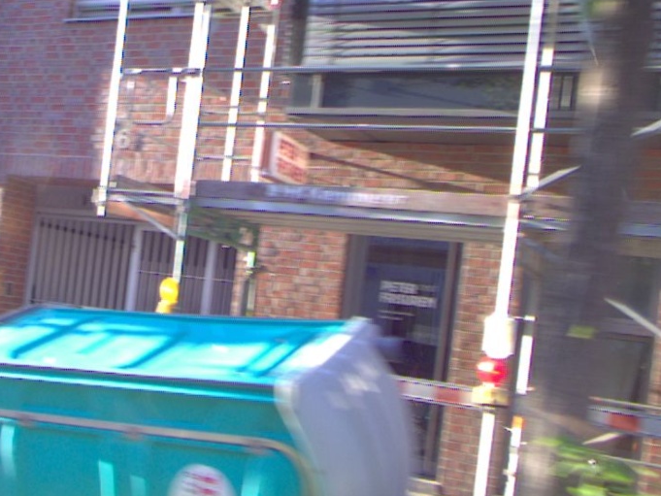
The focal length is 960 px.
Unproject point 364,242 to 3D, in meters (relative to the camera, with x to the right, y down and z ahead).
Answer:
(0.30, -0.05, 9.79)

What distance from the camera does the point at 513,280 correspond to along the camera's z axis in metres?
9.11

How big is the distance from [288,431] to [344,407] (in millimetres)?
258

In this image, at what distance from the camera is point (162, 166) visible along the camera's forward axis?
10254 millimetres

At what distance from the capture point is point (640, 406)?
7921mm

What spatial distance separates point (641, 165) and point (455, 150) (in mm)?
5768

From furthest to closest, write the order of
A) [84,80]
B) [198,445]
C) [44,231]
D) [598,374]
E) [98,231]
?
[98,231] > [44,231] > [84,80] > [198,445] > [598,374]

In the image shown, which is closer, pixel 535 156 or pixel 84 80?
pixel 535 156

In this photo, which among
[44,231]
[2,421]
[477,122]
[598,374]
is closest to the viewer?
[598,374]

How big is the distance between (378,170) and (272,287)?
4.96 feet

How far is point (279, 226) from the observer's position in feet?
29.6

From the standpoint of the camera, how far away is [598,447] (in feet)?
11.6

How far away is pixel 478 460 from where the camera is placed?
8913 mm

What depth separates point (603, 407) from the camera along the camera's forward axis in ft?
11.6

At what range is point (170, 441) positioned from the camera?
3935 mm

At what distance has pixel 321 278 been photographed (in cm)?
956

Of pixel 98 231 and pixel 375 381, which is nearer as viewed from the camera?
pixel 375 381

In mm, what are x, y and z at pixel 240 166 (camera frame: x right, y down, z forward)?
(-953, -813, 9970)

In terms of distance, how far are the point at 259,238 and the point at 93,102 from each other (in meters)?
2.81

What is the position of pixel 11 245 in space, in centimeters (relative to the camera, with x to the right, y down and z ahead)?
(-383, -5, 1110)

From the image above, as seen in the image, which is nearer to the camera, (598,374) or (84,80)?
(598,374)

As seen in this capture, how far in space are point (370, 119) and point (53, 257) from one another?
17.8 feet

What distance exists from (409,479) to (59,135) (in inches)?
295
